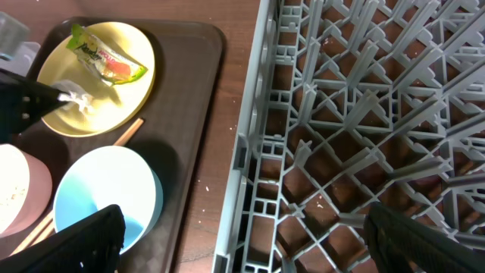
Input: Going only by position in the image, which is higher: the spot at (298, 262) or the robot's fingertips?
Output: In the image, the robot's fingertips appear higher than the spot at (298, 262).
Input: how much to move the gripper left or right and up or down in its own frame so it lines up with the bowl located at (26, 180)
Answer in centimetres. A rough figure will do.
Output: Go 25 cm left and 10 cm down.
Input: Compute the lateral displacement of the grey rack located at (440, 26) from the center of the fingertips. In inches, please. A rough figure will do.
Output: Should be 10 in right.
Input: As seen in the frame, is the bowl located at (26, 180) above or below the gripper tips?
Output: In the frame, the bowl located at (26, 180) is above the gripper tips.
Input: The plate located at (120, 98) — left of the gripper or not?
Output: yep
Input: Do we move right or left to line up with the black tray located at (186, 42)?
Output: The black tray located at (186, 42)? left.
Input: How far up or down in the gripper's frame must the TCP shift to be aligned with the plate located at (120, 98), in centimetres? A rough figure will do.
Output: Move 3 cm down.
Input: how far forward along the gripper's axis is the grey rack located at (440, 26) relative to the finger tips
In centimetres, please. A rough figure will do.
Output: I'd say 26 cm.
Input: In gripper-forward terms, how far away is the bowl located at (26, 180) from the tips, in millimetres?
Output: 165 mm along the approach axis.
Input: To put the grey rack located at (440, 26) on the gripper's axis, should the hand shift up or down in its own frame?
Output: Go up.
